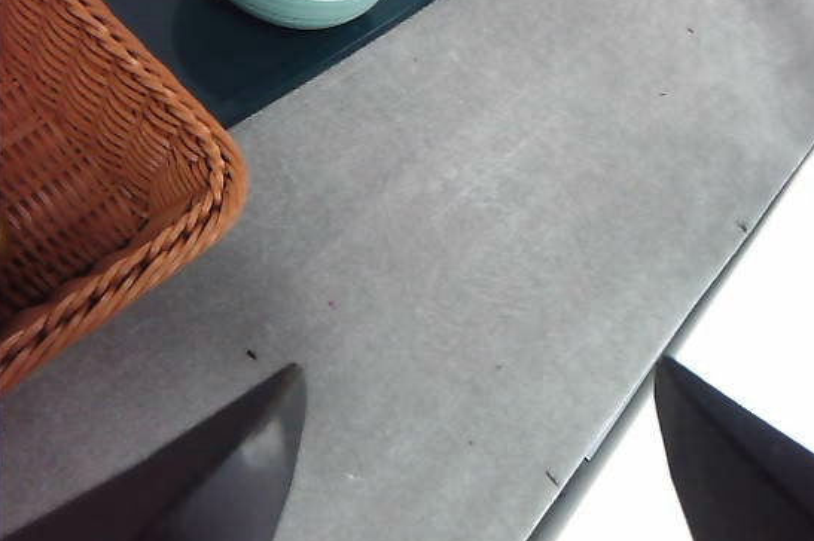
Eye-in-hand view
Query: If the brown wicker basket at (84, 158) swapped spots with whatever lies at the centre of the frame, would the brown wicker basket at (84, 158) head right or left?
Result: Right
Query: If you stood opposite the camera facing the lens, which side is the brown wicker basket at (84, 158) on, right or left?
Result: Right
